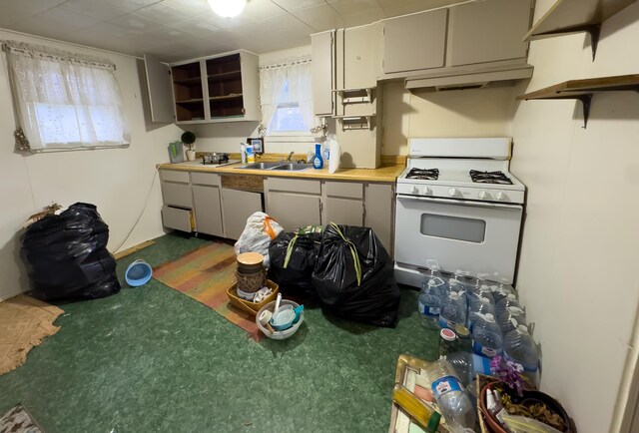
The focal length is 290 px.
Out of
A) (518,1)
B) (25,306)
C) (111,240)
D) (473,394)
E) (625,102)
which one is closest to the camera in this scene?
(625,102)

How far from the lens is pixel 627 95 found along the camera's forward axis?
811mm

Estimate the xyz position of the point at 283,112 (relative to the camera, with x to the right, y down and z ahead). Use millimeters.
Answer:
(-413, -1182, 3336)

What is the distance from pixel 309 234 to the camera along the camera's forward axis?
2289 millimetres

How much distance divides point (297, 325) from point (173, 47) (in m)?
2.98

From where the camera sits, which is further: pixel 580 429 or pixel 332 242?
pixel 332 242

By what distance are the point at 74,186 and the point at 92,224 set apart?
88 cm

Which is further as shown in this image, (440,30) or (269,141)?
(269,141)

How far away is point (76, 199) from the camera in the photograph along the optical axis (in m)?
2.92

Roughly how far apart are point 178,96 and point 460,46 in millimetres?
3150

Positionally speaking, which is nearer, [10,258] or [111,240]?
[10,258]

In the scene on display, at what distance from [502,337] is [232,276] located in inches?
80.6

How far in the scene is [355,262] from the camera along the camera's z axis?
1.90 meters

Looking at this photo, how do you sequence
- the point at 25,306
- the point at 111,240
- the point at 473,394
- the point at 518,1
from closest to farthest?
1. the point at 473,394
2. the point at 518,1
3. the point at 25,306
4. the point at 111,240

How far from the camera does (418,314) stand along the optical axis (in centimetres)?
203

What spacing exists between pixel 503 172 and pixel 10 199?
4000mm

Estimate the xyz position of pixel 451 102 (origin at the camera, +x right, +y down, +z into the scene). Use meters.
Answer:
(1.13, -0.97, 2.51)

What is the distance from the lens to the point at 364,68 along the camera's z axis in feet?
8.07

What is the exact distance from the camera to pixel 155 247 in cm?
334

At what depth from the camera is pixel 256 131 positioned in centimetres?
353

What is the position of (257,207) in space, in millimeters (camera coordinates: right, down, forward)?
(-634, -96, 2992)

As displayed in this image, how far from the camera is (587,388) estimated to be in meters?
0.91

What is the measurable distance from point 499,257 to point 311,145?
2107mm
